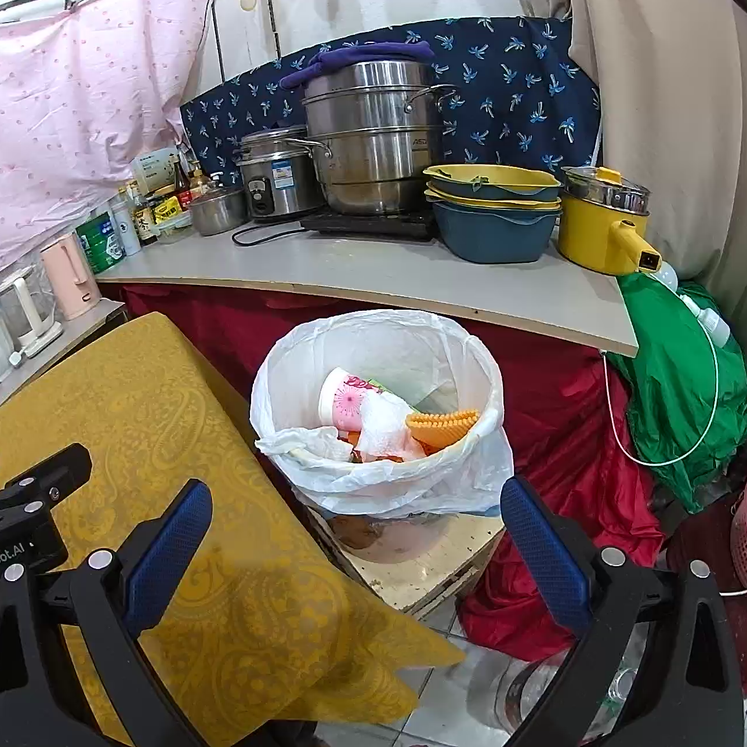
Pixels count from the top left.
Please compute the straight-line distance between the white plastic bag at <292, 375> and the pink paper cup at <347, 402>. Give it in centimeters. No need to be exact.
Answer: approx 8 cm
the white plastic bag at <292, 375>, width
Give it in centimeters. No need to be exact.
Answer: Somewhere near 23 cm.
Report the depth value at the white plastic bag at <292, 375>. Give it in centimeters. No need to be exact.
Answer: I'd say 41 cm.
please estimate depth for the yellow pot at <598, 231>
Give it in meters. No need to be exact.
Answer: It's roughly 0.45 m from the lens.
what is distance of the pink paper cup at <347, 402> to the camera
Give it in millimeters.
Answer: Roughly 439 mm from the viewpoint.
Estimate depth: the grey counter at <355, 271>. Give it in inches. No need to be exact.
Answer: Depth: 21 in.
